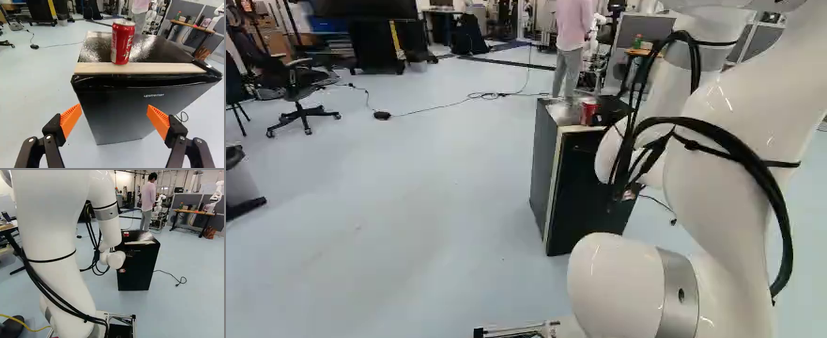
| camera range to the red drink can located at [122, 42] (millimeters) | 213 |
| the fridge located at [117, 100] camera distance (millimeters) | 275 |
| the pale strip located at [157, 68]-to-point [186, 33] depth gap (millimeters) | 2264 |
| the pale strip located at [157, 68] to the red drink can located at [122, 42] dist (millimeters) | 140 |
| camera range to point [126, 107] (millimeters) | 318 |
| more distant: point [119, 133] or point [61, 98] | point [61, 98] |
| depth of point [120, 118] (millimeters) | 382 |
| point [31, 39]/point [77, 101] closer to camera | point [77, 101] |
